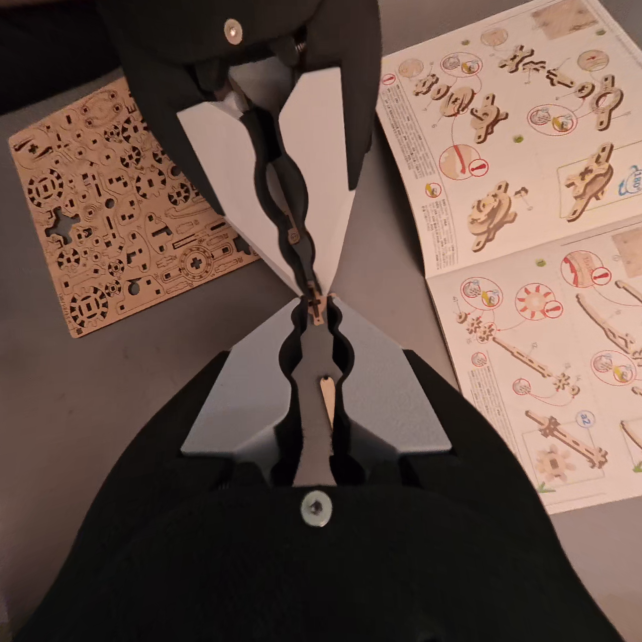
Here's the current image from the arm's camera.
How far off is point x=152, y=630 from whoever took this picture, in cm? Around 4 cm.
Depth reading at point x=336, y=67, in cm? 9 cm or so.
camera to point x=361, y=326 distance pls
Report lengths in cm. It's roughly 11 cm from the lens.
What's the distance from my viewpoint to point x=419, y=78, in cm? That's 17 cm.
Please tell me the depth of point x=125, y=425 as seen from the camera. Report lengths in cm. It's 19 cm away.
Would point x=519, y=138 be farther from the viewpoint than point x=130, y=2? Yes
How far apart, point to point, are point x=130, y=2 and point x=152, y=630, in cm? roughly 15 cm
